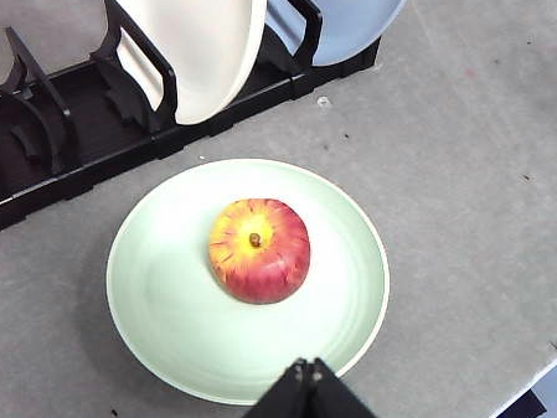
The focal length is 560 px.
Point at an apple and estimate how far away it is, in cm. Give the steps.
Position in the image: (258, 243)
Edges: (259, 199), (259, 303)
Apparent span = 303 - 199 = 104 px
True span: about 7.1 cm
Depth = focal length * true span / apparent span = 560 * 7.1 / 104 = 38.2 cm
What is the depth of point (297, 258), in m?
0.38
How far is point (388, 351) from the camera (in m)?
0.41
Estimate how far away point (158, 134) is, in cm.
46.2
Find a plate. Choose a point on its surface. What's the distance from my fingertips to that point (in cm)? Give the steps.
Where the fingertips would meet: at (307, 377), depth: about 13.3 cm
Plate: at (220, 349), depth: about 39.6 cm
Ahead = object depth - fingertip depth = 39.6 - 13.3 = 26.3 cm
Right of the fingertips: about -6.2 cm
Down from the fingertips: about 3.3 cm
Straight-line distance = sqrt(ahead^2 + right^2 + down^2) = sqrt(26.3^2 + (-6.2)^2 + 3.3^2) = 27.2 cm
